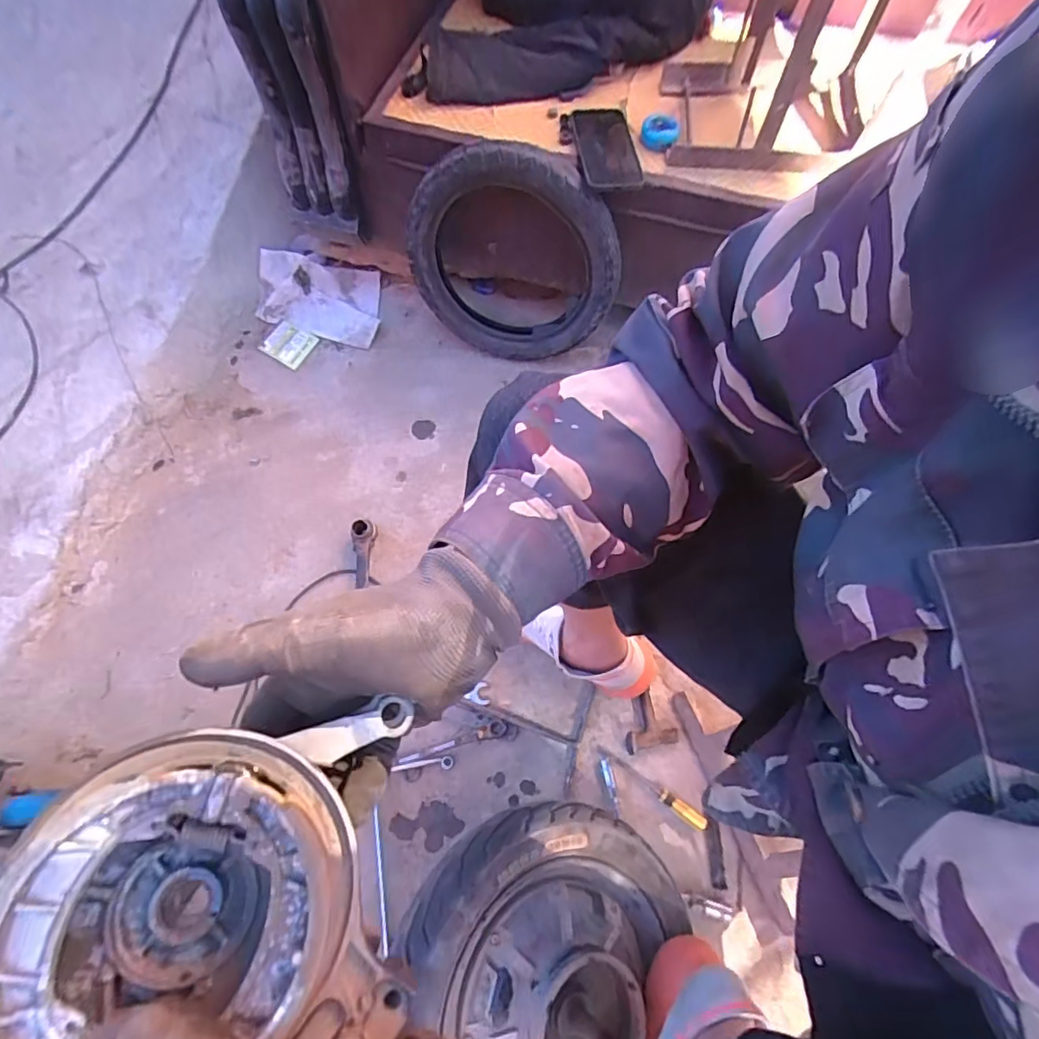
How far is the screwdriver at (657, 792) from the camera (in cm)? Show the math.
Edge pixels: (598, 763), (703, 830)
Real span across the view ≈ 17.0 cm
Apparent span = √((703 - 598)² + (830 - 763)²) = 125 px
Focal length ≈ 560 px
Depth = focal length · real span / apparent span = 560 · 17.0 / 125 = 76.2 cm
